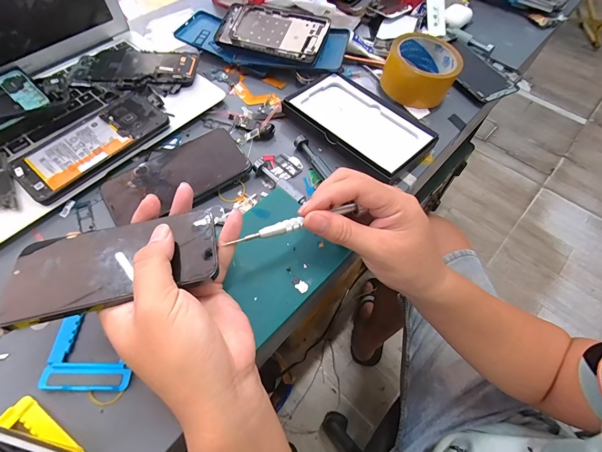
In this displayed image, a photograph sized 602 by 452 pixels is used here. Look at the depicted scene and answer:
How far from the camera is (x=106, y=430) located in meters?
0.232

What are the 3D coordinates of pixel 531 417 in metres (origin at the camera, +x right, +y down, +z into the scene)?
(0.313, 0.260, 0.410)

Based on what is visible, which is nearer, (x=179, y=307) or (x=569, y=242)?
(x=179, y=307)

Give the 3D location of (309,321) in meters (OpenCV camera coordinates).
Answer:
(0.026, 0.302, 0.956)

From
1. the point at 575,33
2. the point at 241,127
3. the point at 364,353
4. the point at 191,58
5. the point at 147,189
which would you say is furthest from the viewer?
the point at 575,33

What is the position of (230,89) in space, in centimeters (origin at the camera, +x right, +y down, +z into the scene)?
(-10.2, -19.7, 43.4)

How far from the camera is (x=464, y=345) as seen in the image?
330mm

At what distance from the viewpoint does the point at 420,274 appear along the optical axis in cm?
26.2

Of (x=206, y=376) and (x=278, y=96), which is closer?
(x=206, y=376)

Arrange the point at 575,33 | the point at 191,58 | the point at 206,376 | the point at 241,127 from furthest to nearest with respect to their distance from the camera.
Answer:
the point at 575,33
the point at 191,58
the point at 241,127
the point at 206,376

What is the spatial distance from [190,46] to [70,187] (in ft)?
0.912

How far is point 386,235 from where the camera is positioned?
0.251 meters

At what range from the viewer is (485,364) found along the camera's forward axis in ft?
1.095

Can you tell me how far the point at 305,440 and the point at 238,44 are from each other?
0.938 metres

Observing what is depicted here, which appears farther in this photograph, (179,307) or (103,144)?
(103,144)

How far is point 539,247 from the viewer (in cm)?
112.5

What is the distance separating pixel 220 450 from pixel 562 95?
2157 mm

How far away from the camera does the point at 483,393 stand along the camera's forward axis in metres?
0.428

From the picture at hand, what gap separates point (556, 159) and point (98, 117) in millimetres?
1734

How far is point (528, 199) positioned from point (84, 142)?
147.2cm

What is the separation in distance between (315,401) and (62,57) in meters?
0.950

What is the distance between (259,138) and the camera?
38.3 centimetres

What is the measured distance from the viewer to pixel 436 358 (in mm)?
480
